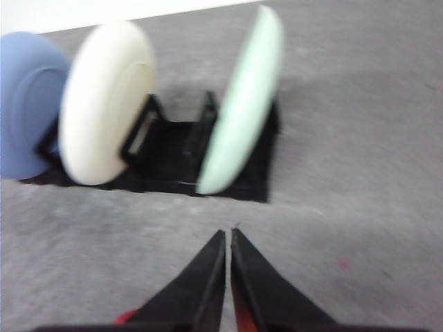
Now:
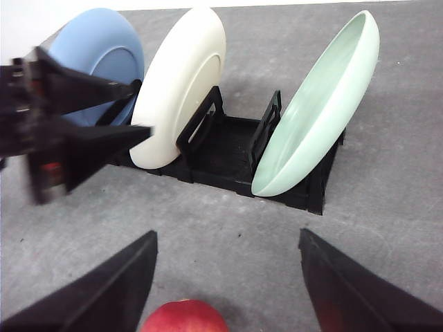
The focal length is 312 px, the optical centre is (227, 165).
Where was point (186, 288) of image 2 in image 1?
[148, 296]
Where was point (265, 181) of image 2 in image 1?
[207, 179]
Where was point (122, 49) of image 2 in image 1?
[51, 70]
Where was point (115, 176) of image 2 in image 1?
[65, 199]
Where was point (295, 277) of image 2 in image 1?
hidden
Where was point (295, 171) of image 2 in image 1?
[228, 166]
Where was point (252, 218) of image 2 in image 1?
[205, 216]
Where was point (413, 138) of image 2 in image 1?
[340, 118]
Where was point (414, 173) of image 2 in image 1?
[343, 150]
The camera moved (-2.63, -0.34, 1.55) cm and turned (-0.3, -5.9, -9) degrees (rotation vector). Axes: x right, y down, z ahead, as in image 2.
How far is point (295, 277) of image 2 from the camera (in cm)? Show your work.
In image 1: hidden, so can't triangulate
Depth by eye ≈ 30.9 cm
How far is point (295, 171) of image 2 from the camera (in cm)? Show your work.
In image 1: (228, 166)
Lens distortion: small
Corrected for the turn = (228, 166) rotated by (0.3, 5.9, 9) degrees = (260, 167)
Shift in x = 260 - 295 = -35 px
Pixels from centre = 260 - 227 = 33 px
Depth = (focal length · move right - pixels from centre · move ahead) / shift = (312 · (-2.63) - 33 · 1.55) / (-35) = (-820.56 - 51.15) / (-35) = -871.71 / (-35) = 24.9 cm
